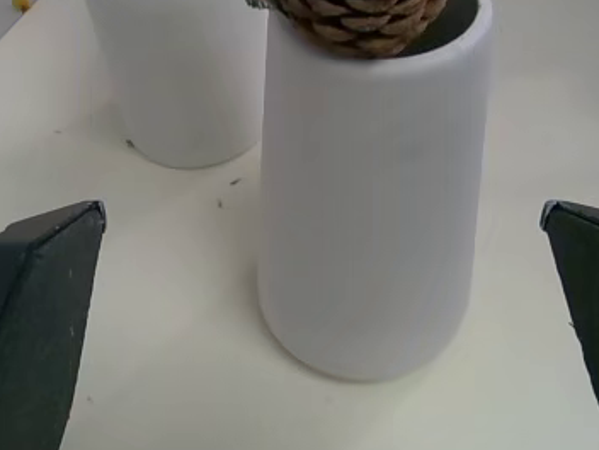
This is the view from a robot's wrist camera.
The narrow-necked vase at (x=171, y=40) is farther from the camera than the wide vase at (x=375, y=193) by 3.1 inches.
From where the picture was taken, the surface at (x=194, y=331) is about 10.3 inches away.
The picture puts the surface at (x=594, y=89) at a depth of 13.1 inches.
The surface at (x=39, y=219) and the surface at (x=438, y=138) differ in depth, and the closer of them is the surface at (x=39, y=219).
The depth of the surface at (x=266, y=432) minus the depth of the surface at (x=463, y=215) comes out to 1.7 inches.
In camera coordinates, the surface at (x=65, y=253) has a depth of 3.4 inches.
